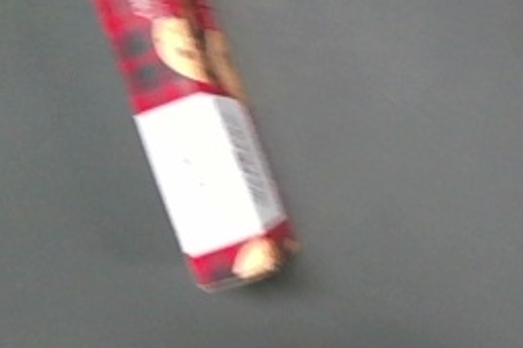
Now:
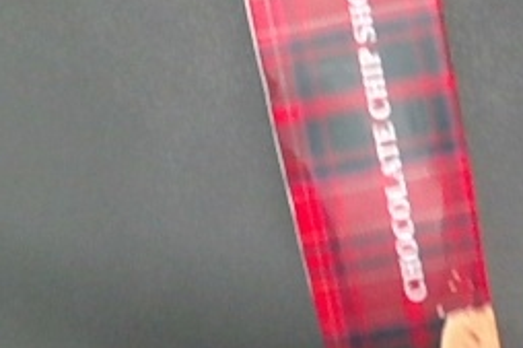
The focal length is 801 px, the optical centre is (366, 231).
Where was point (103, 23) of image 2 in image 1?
out of view
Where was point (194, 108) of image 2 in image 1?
out of view
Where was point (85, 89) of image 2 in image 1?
out of view
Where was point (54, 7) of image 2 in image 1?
out of view
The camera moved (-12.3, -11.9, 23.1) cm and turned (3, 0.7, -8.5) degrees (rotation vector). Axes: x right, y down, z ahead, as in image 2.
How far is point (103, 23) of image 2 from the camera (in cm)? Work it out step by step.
Same point in image 1: out of view, so can't triangulate
Depth ≈ 24.5 cm
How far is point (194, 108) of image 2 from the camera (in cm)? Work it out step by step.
Same point in image 1: out of view, so can't triangulate
Depth ≈ 24.4 cm
